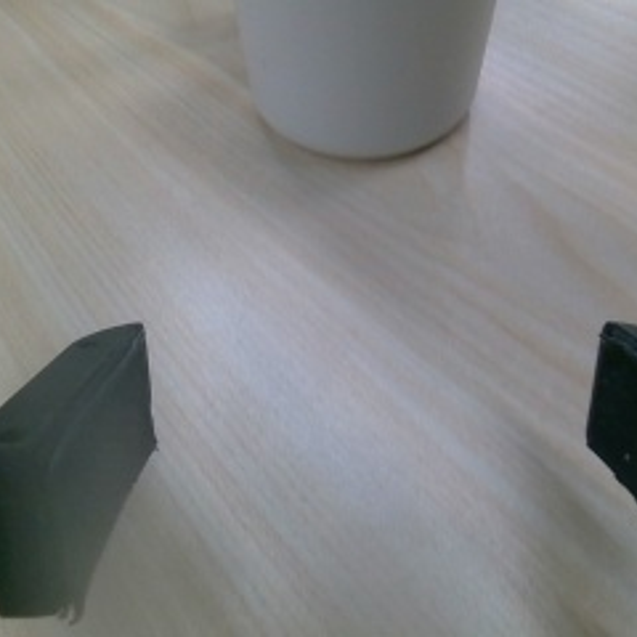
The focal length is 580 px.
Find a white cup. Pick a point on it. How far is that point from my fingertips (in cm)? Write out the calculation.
Where the fingertips would meet: pixel (362, 362), depth ≈ 11.2 cm
White cup: pixel (362, 65), depth ≈ 14.3 cm
Ahead = object depth - fingertip depth = 14.3 - 11.2 = 3.1 cm
Right of the fingertips ≈ 0.3 cm
Down from the fingertips ≈ -7.2 cm
Distance = sqrt(ahead^2 + right^2 + down^2) = sqrt(3.1^2 + 0.3^2 + (-7.2)^2) = 7.8 cm
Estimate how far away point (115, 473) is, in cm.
8.3
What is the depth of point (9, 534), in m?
0.064
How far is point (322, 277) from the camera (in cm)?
14.8
